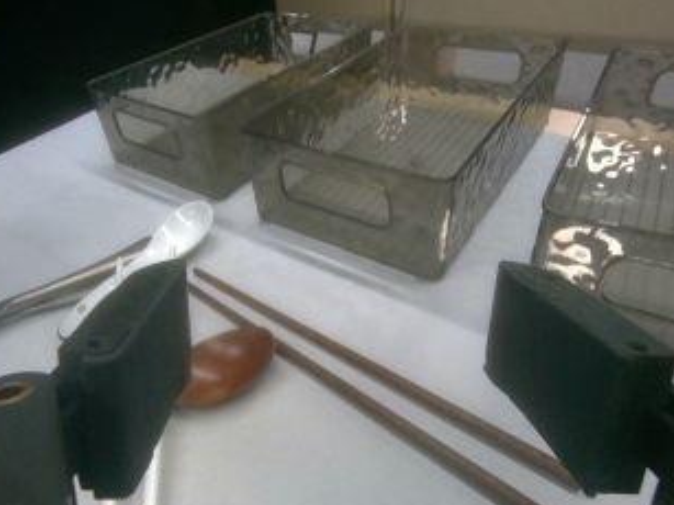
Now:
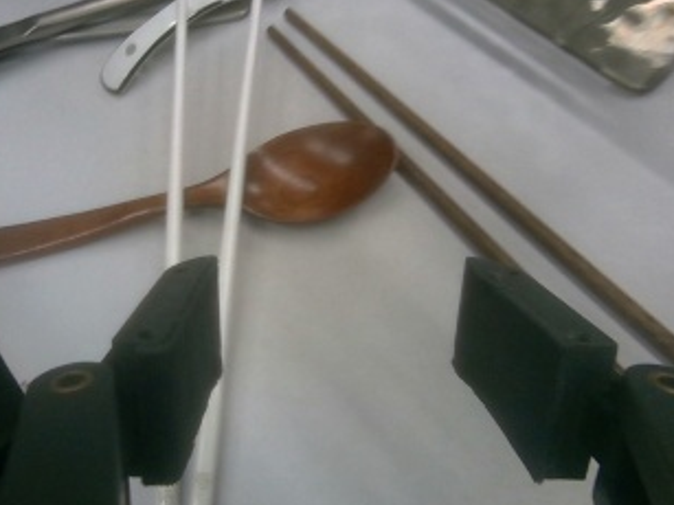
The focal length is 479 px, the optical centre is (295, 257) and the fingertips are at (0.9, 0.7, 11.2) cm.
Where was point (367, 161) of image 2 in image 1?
[253, 350]
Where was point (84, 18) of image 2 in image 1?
[48, 294]
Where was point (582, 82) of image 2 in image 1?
[398, 279]
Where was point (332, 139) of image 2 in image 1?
[227, 340]
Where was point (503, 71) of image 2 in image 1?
[346, 282]
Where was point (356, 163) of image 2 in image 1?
[246, 353]
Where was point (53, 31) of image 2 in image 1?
[24, 306]
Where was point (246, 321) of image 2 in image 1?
[174, 489]
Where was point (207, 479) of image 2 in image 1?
out of view
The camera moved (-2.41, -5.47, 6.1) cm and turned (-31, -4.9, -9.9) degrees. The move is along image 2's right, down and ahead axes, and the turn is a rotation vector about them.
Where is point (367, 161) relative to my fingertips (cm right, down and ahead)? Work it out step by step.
Match in image 1: (253, 350)
Lens distortion: small
Without the rotation = (253, 350) rotated by (31, 4.9, 9.9) degrees = (301, 78)
Parallax in y = 78 - 161 = -83 px
Pixels from centre = 78 - 257 = -179 px
Depth = (focal length × move down - pixels from centre × move ahead) / parallax = (479 × (-5.47) - (-179) × 6.1) / (-83) = (-2620.13 - (-1091.9)) / (-83) = -1528.23 / (-83) = 18.4 cm
Right of the camera = (x - centre x) × depth / focal length = (367 - 295) × 18.4 / 479 = 2.8 cm
Down from the camera = (y - centre y) × depth / focal length = (161 - 257) × 18.4 / 479 = -3.7 cm
Offset = (right, down, depth) - fingertips = (2.8, -3.7, 18.4) - (0.9, 0.7, 11.2) = (1.9, -4.4, 7.2) cm
Between the fingers? no
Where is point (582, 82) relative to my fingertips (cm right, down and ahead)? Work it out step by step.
Match in image 1: (398, 279)
Lens distortion: small
Without the rotation = (398, 279) rotated by (31, 4.9, 9.9) degrees = (477, 23)
Parallax in x = 477 - 582 = -105 px
Pixels from centre = 477 - 295 = 182 px
Depth = (focal length × move right - pixels from centre × move ahead) / parallax = (479 × (-2.41) - 182 × 6.1) / (-105) = (-1154.39 - 1110.2) / (-105) = -2264.59 / (-105) = 21.6 cm
Right of the camera = (x - centre x) × depth / focal length = (582 - 295) × 21.6 / 479 = 12.9 cm
Down from the camera = (y - centre y) × depth / focal length = (82 - 257) × 21.6 / 479 = -7.9 cm
Offset = (right, down, depth) - fingertips = (12.9, -7.9, 21.6) - (0.9, 0.7, 11.2) = (12.0, -8.6, 10.4) cm
Between the fingers? no
